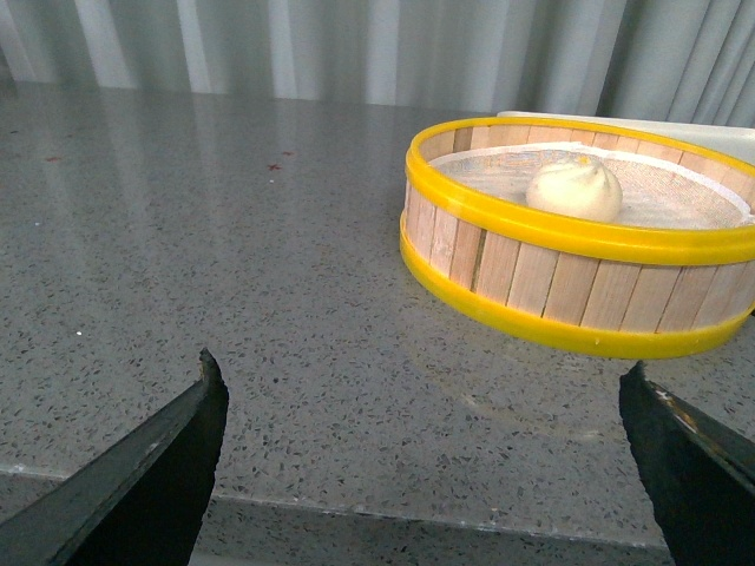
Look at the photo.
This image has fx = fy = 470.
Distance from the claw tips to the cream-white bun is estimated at 0.22m.
